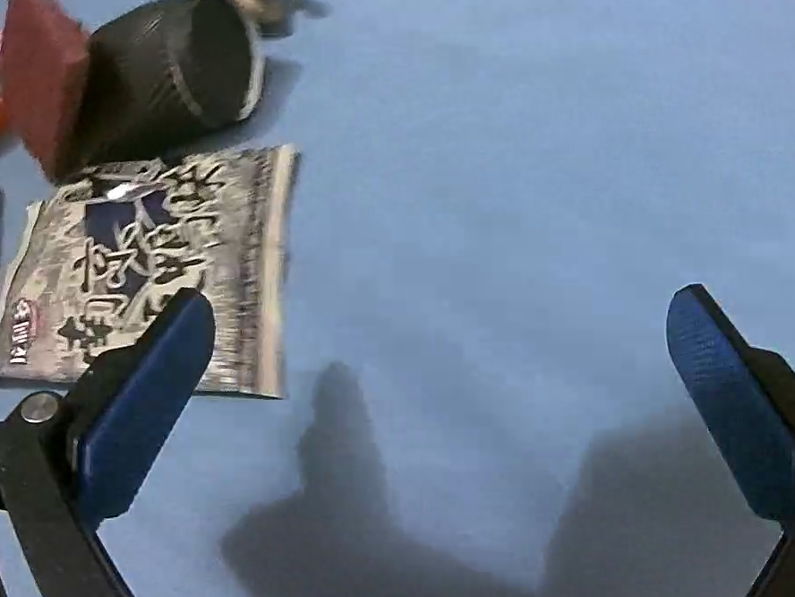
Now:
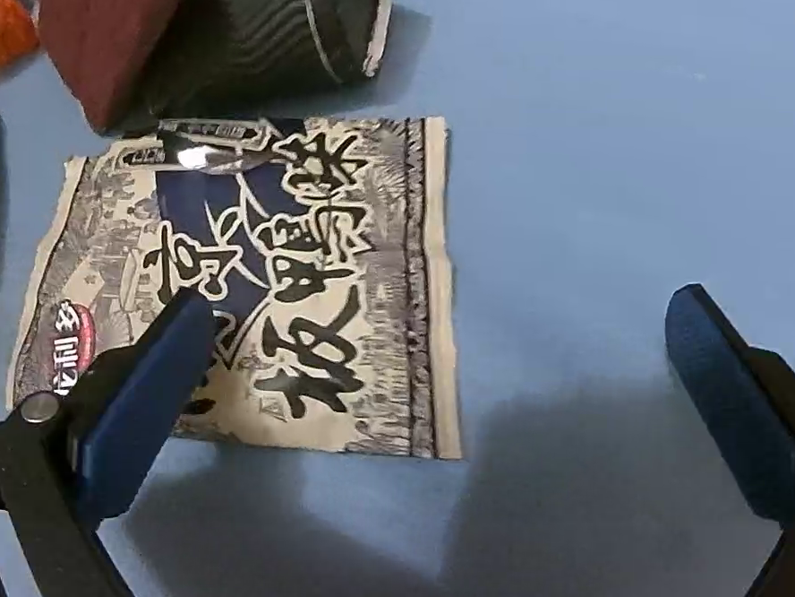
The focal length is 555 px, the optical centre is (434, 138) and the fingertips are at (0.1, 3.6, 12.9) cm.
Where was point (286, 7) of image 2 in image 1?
[162, 73]
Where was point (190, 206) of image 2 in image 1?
[104, 226]
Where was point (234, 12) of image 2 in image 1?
[130, 80]
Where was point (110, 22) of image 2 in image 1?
[43, 98]
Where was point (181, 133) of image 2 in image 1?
[98, 174]
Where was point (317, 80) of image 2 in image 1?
[196, 125]
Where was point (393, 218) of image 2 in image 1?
[239, 221]
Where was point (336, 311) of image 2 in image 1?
[190, 288]
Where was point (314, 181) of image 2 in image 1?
[187, 199]
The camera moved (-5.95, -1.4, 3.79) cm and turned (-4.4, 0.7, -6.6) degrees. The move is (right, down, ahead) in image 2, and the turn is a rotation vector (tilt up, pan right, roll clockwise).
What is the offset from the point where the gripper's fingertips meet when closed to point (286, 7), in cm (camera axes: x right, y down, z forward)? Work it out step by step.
In image 1: (162, 73)
Lens distortion: too large to triangulate
Estimated depth ≈ 14.9 cm
Right of the camera ≈ -4.1 cm
Down from the camera ≈ -3.7 cm
Offset = (right, down, depth) − fingertips = (-4.1, -3.7, 14.9) − (0.1, 3.6, 12.9) = (-4.2, -7.3, 2.0) cm
Is that point where the fingertips would close? no
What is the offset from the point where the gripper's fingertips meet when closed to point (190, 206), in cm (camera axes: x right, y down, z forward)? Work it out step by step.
In image 1: (104, 226)
Lens distortion: too large to triangulate
Estimated depth ≈ 13.8 cm
Right of the camera ≈ -6.5 cm
Down from the camera ≈ 1.8 cm
Offset = (right, down, depth) − fingertips = (-6.5, 1.8, 13.8) − (0.1, 3.6, 12.9) = (-6.6, -1.8, 0.9) cm
Is that point where the fingertips would close? no
